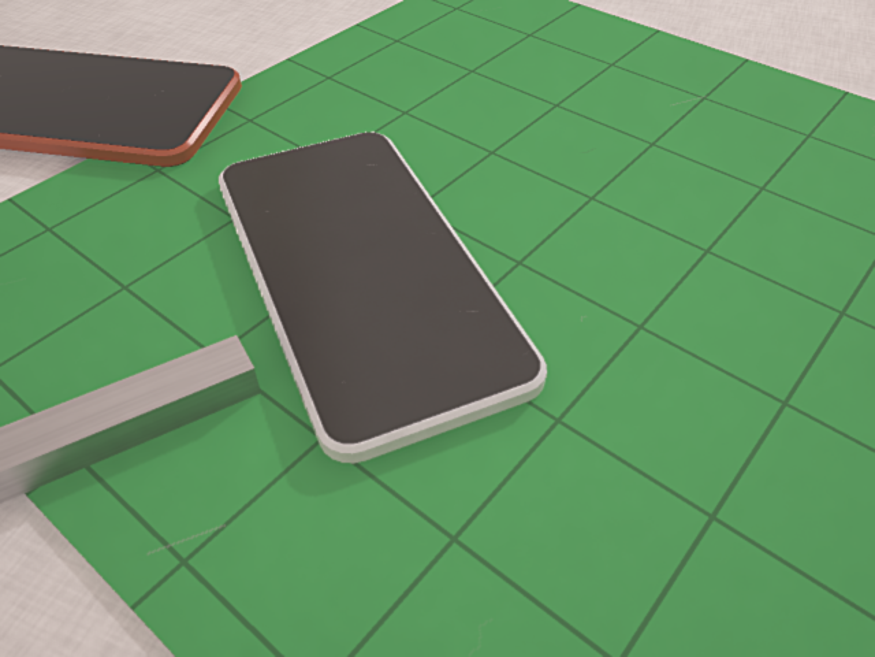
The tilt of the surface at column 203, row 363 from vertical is 90 degrees.
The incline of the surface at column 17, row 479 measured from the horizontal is 90 degrees.
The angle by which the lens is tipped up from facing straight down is 43 degrees.
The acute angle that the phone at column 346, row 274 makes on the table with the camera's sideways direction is 66 degrees.
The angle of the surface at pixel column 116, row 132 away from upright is 90 degrees.
